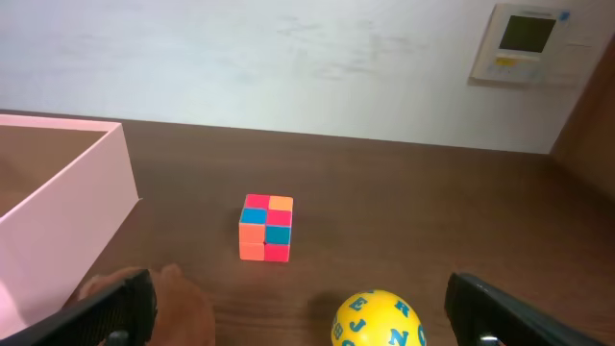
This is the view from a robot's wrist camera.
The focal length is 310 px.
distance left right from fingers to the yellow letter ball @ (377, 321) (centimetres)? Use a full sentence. Taken left-right from the claw, the yellow letter ball @ (377, 321) is located 4.8 cm to the right.
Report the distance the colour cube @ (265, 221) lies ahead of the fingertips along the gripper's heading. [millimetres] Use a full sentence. Measured along the approach axis, the fingertips are short of the colour cube @ (265, 221) by 187 mm.
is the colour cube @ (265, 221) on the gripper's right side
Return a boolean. false
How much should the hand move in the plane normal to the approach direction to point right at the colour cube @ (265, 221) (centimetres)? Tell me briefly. You'd move 4.0 cm to the left and 10.1 cm down.
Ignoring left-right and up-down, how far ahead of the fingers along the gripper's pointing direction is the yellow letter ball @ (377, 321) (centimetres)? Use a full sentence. Projected onto the approach axis, the distance from the fingertips to the yellow letter ball @ (377, 321) comes to 7.5 cm.
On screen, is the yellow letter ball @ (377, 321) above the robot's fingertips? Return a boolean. False.
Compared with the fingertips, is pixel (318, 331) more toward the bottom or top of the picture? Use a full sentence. Pixel (318, 331) is closer to the bottom edge than the fingertips.
